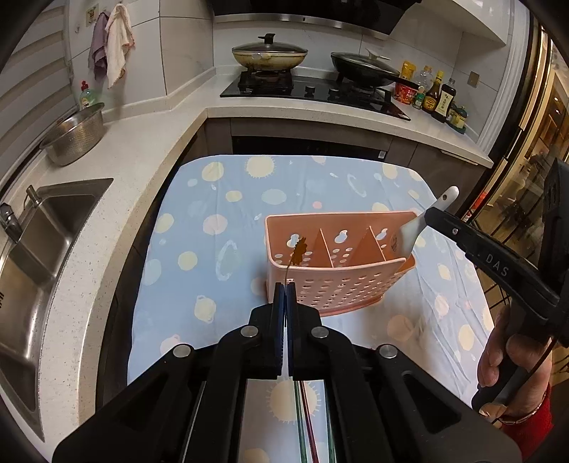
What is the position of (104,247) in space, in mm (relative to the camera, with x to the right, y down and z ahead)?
(-286, 26, 258)

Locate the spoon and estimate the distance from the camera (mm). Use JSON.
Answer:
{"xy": [407, 236], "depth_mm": 198}

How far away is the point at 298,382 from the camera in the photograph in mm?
234

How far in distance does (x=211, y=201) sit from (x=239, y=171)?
3.96 inches

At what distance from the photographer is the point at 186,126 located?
50.4 cm

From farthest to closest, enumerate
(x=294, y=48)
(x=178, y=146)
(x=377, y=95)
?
(x=377, y=95) > (x=294, y=48) > (x=178, y=146)

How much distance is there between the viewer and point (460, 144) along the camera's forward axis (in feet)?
2.261

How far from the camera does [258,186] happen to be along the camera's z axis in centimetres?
44.7

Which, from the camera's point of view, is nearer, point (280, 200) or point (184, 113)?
point (280, 200)

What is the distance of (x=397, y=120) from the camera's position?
67.9 cm

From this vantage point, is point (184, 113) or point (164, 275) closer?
point (164, 275)

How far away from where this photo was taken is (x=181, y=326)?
0.860ft

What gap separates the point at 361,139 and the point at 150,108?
0.761 m

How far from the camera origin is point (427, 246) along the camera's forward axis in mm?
392

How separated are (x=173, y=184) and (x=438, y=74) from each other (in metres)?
1.332

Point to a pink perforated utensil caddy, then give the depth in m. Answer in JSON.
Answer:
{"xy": [341, 285], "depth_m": 0.220}

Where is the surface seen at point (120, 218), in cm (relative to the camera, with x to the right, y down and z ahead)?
(-28.2, -2.2, 29.6)

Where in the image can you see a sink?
(43, 241)

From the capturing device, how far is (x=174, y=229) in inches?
14.23

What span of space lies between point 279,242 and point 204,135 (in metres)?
0.607
